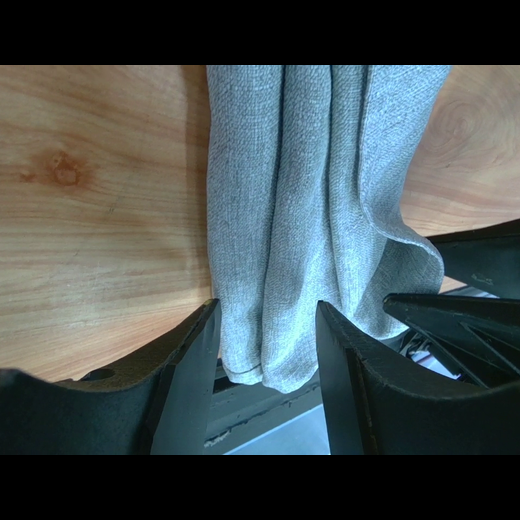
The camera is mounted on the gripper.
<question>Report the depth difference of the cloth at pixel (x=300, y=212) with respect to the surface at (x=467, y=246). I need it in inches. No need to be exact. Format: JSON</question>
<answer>{"answer_in": -2}</answer>
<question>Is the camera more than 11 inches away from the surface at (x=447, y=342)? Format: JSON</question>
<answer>{"answer": false}</answer>
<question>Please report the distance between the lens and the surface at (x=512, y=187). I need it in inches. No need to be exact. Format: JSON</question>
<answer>{"answer_in": 13}</answer>
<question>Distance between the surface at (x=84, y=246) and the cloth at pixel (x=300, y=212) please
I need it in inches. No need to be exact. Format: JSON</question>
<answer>{"answer_in": 3}</answer>
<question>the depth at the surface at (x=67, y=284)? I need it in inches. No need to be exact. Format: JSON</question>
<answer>{"answer_in": 5}</answer>
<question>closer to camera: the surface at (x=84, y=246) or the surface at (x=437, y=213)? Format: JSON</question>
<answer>{"answer": "surface at (x=84, y=246)"}</answer>
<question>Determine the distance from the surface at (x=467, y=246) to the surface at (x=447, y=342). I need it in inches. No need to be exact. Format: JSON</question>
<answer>{"answer_in": 2}</answer>
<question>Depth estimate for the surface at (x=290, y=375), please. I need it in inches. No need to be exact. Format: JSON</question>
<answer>{"answer_in": 7}</answer>
